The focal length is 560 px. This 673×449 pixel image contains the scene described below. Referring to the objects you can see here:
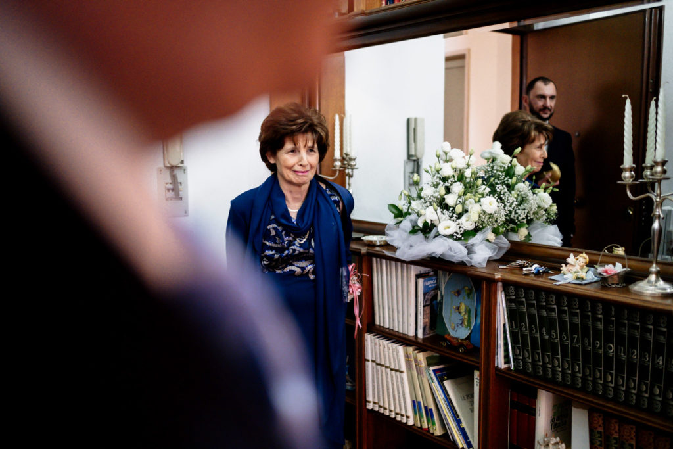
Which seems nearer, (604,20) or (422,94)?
(604,20)

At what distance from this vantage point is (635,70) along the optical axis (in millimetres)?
1785

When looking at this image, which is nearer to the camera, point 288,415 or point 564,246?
point 288,415

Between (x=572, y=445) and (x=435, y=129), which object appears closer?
(x=572, y=445)

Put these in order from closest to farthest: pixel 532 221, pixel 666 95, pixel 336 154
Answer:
pixel 666 95 → pixel 532 221 → pixel 336 154

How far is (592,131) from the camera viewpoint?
6.27ft

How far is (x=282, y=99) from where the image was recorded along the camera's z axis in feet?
0.70

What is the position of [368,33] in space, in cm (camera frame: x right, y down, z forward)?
(11, -68, 199)

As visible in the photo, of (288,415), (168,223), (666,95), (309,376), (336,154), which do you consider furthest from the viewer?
(336,154)

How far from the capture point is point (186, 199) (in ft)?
1.08

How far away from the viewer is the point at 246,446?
0.89 ft

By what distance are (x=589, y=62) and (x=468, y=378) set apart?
4.10 feet

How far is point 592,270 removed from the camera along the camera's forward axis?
1.63m

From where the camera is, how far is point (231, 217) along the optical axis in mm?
1785

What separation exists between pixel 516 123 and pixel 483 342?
2.93 ft

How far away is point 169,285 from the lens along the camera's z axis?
0.23m

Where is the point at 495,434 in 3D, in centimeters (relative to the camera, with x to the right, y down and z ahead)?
(50, 67, 178)

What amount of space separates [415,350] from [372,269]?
1.16 feet

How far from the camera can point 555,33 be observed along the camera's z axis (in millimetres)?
2086

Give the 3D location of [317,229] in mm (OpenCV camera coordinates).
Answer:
(-62, 15, 1784)

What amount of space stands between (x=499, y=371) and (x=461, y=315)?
0.25m

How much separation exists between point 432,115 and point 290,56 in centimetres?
258

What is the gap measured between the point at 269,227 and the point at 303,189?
166 mm
